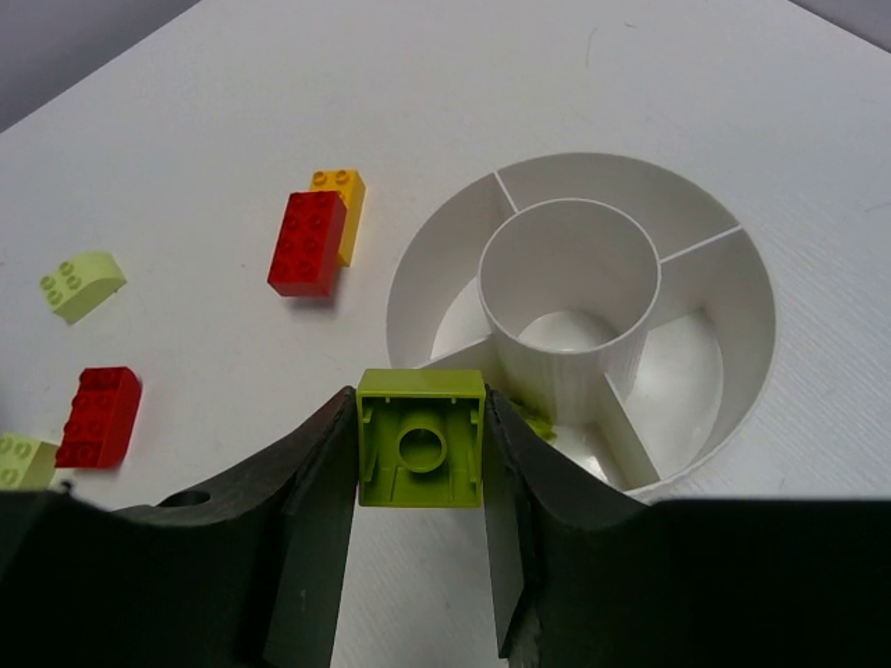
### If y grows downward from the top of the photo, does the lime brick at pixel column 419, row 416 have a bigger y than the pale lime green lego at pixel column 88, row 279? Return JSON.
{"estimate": "yes"}

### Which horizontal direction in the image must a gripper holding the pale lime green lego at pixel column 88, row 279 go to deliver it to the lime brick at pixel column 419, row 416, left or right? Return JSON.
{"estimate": "right"}

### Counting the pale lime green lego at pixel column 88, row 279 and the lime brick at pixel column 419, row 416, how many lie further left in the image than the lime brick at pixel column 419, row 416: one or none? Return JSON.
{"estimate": "one"}

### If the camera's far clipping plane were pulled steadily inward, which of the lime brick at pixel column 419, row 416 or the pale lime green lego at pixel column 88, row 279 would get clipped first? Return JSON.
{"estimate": "the pale lime green lego"}

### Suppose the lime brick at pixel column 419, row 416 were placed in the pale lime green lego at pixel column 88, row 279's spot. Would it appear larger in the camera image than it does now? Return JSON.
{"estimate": "no"}

